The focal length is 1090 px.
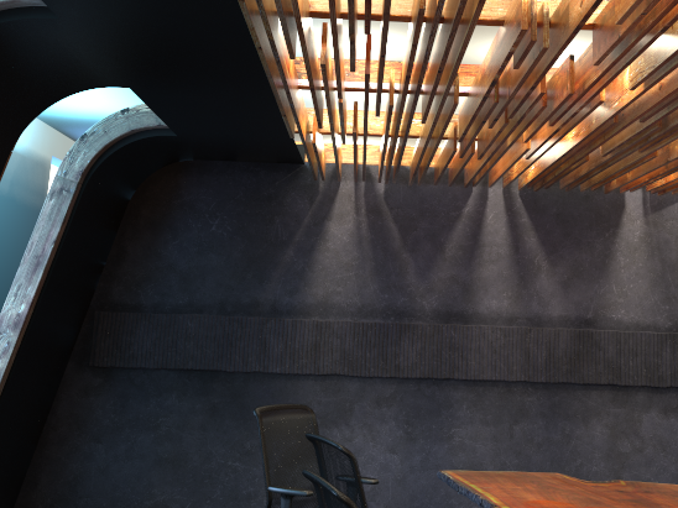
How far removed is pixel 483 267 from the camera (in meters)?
9.64

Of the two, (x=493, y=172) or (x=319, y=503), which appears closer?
(x=319, y=503)

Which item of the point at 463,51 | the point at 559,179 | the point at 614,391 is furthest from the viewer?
the point at 614,391

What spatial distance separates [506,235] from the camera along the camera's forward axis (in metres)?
9.66

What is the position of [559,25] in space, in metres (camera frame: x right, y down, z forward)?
(0.95, -0.96, 4.53)

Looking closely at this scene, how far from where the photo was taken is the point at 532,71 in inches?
197

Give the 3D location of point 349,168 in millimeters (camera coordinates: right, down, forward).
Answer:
(92, -750, 9713)

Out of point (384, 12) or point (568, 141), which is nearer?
point (384, 12)

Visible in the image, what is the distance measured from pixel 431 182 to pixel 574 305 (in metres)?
1.63

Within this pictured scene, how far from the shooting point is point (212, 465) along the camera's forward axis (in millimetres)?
9602

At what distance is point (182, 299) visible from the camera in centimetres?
968

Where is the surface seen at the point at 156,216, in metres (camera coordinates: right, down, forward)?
(-1.59, -0.33, 9.72)

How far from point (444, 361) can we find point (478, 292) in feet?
2.12

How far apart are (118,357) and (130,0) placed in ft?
18.1

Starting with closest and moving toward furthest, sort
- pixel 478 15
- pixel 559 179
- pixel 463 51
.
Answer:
1. pixel 478 15
2. pixel 463 51
3. pixel 559 179

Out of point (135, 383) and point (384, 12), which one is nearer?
point (384, 12)

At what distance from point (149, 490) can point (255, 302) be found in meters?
1.70

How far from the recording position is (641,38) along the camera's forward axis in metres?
4.30

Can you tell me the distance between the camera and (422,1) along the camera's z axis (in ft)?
13.1

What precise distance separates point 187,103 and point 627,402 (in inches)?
192

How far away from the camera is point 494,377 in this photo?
31.4ft

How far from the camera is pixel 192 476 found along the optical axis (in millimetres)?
9600

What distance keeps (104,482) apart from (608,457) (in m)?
4.18
